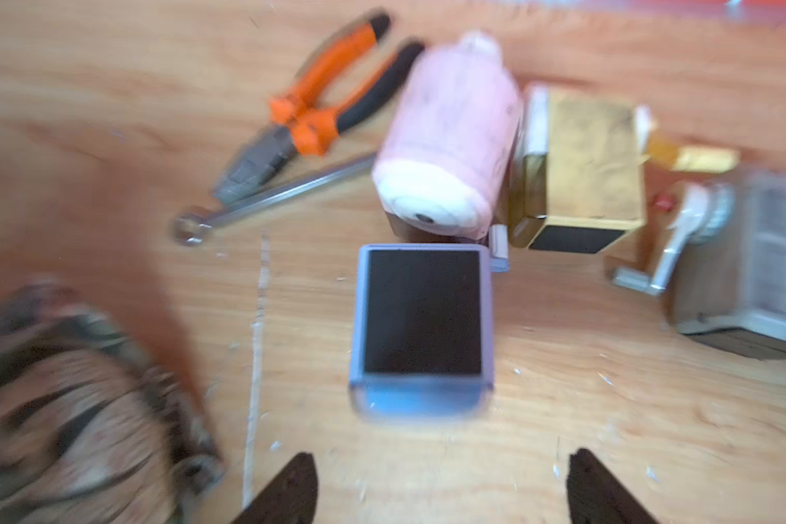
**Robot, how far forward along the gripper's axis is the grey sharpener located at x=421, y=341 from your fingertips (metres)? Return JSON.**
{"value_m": 0.041}

